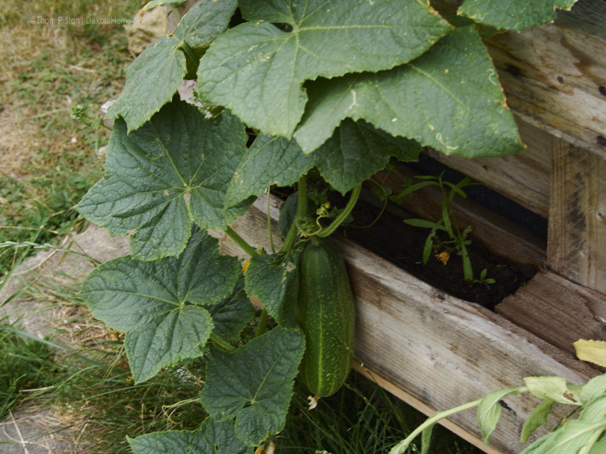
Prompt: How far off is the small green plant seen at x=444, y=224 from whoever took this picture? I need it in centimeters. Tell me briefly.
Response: Estimated at 97.6 centimetres.

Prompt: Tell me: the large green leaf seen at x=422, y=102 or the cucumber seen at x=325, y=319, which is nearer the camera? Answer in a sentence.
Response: I'd say the large green leaf.

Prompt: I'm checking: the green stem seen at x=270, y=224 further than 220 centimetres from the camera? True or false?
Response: False

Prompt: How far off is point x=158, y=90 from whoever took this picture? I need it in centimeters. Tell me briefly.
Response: Roughly 80.0 centimetres.

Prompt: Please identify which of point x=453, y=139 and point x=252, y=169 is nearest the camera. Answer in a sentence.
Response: Point x=453, y=139 is closer to the camera.

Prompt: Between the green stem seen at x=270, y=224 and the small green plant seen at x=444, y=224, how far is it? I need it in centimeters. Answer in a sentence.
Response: I'd say 22.1 centimetres.

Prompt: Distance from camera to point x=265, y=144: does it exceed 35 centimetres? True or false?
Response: True

